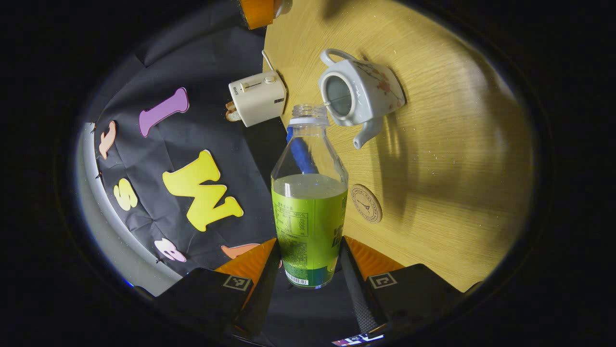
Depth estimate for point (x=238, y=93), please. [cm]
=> 32.4
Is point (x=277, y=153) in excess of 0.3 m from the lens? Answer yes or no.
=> yes
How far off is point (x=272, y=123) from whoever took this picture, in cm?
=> 58.6
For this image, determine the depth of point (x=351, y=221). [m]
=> 0.396
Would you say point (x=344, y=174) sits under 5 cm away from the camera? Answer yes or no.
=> no
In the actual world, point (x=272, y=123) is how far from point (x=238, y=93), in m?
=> 0.265
